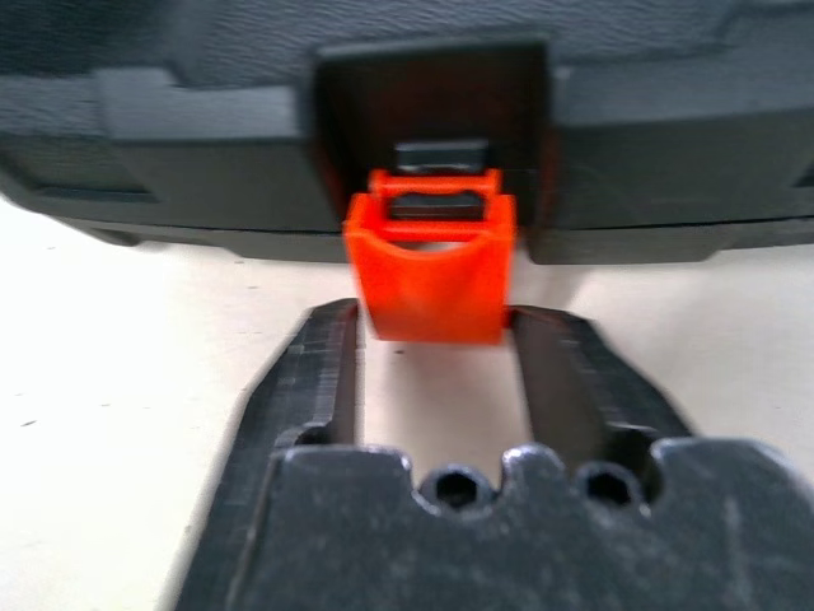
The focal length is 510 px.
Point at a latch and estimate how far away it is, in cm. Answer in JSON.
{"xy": [434, 274], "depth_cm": 8.9}
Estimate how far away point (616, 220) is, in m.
0.089
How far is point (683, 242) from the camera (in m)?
0.095
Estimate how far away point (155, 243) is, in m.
0.143
